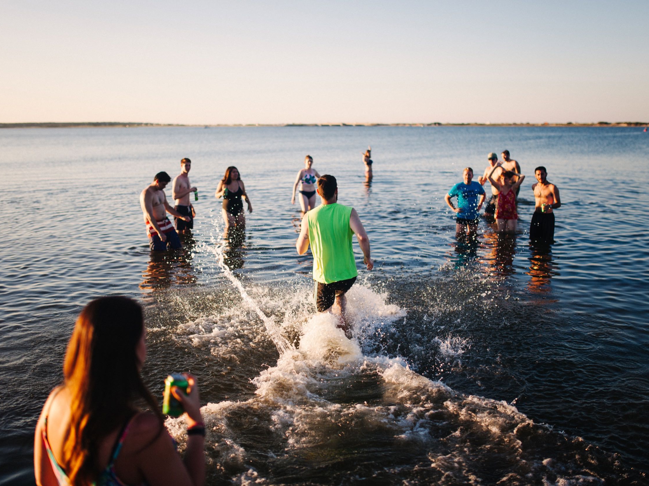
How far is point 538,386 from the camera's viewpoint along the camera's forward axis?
5393mm

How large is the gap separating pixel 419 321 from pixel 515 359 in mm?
1709

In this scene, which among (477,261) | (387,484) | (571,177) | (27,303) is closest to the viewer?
(387,484)

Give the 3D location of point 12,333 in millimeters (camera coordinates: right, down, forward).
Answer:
(-4917, 1427, 7260)

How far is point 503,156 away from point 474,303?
8941 millimetres

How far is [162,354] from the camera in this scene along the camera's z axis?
6.43 m

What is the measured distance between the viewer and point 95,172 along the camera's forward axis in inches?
1367

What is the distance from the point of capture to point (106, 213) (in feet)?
59.4

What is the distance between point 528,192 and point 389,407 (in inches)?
778

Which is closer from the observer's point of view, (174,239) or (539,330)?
(539,330)

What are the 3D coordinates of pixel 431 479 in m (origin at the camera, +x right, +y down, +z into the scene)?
(0.93, 2.06, 3.94)

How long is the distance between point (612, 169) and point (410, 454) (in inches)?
1335

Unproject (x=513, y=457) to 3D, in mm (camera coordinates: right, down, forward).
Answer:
(1741, 1984, 4174)

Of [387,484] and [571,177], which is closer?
[387,484]

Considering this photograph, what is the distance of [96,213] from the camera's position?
1817cm

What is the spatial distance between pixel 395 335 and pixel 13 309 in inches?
267

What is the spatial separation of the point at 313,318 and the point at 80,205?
17270 mm

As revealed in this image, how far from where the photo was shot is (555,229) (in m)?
14.0

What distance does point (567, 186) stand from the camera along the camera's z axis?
2385 centimetres

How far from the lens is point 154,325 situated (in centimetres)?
741

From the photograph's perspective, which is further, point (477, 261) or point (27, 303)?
point (477, 261)

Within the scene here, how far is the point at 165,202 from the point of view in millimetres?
11340

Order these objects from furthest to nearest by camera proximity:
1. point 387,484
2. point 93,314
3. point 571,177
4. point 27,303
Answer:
point 571,177 → point 27,303 → point 387,484 → point 93,314
